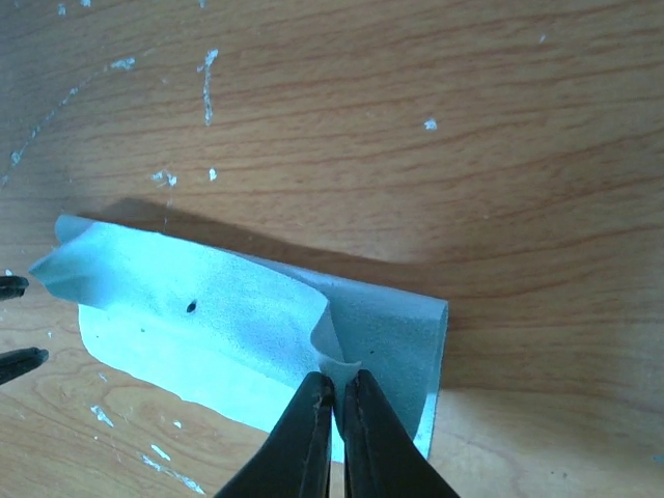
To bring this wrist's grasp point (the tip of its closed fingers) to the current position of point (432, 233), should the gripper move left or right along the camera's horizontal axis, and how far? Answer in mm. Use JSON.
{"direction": "right", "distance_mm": 22}

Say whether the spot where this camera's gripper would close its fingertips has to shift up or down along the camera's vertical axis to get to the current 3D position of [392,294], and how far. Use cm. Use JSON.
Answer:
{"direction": "up", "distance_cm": 2.1}

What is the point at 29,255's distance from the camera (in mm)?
170

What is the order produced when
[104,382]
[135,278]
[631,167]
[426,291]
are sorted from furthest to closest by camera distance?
[104,382] → [135,278] → [426,291] → [631,167]

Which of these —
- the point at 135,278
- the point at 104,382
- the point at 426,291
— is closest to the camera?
the point at 426,291

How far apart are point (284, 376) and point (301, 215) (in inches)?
1.76

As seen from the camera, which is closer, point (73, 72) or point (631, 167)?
point (631, 167)

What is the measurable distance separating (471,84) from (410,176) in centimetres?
2.3

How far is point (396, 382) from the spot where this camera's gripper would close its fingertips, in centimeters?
1.4

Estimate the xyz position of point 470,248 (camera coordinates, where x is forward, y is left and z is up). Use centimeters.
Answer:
(9.2, -3.2, 0.0)

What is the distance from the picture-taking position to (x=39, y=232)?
0.163 meters

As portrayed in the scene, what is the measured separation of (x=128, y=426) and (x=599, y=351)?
169 mm

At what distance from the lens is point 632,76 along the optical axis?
0.074 meters

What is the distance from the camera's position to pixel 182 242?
126mm

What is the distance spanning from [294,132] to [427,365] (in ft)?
0.219

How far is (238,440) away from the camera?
0.138 metres

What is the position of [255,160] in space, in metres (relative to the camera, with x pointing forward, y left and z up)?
(0.112, 0.021, 0.024)

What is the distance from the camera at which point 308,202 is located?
0.354 feet

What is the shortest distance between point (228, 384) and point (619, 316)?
110mm

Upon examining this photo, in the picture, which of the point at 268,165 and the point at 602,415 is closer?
the point at 602,415

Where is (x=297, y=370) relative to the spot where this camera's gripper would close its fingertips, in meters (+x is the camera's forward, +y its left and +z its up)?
(0.014, 0.011, -0.001)

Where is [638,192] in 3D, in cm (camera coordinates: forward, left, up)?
(7.7, -5.9, 1.0)

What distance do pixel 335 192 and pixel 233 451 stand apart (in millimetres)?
99

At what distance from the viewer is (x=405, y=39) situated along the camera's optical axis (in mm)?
89

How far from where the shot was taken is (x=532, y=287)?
8.8cm

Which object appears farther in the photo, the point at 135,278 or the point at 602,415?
the point at 135,278

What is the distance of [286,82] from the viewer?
0.104 meters
